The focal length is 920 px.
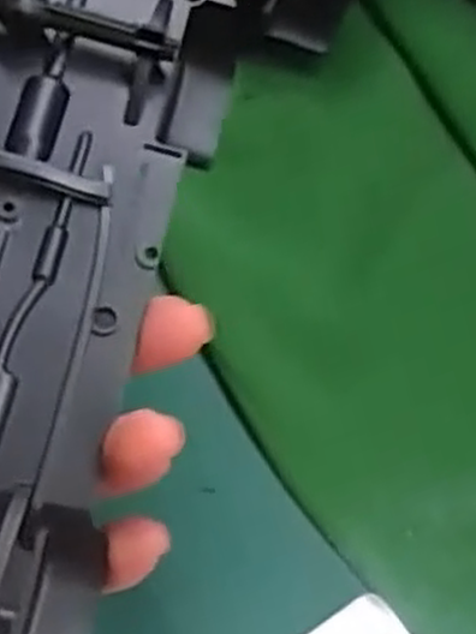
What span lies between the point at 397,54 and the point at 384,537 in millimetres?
180

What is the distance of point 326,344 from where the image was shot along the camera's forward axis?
0.960 ft

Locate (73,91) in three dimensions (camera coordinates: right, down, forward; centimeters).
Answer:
(-3.7, -5.2, 21.7)

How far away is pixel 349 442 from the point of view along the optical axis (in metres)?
0.277

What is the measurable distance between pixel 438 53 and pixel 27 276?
0.674ft

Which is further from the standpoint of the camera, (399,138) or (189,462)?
(399,138)

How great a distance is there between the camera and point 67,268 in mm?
204

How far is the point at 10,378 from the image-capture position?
0.196 m

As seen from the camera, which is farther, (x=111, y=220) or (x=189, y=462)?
(x=189, y=462)

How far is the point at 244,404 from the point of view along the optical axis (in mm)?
280

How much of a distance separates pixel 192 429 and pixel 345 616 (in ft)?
0.229

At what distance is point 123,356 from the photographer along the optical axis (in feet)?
0.665

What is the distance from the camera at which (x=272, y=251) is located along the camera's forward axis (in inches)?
12.12

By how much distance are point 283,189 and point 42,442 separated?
0.156 m

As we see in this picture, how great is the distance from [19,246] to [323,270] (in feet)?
0.412

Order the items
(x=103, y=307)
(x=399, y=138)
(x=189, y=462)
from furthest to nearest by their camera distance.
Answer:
(x=399, y=138) > (x=189, y=462) > (x=103, y=307)

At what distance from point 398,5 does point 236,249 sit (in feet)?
0.400

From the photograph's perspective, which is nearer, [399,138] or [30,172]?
[30,172]

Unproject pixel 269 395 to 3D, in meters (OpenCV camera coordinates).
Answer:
(0.010, 0.024, 0.283)

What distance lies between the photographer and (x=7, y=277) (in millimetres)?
203

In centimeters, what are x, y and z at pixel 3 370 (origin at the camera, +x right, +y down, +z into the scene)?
(-4.8, 1.1, 19.5)

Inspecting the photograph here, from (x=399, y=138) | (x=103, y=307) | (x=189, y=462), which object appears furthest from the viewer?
(x=399, y=138)

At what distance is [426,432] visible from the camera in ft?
0.908
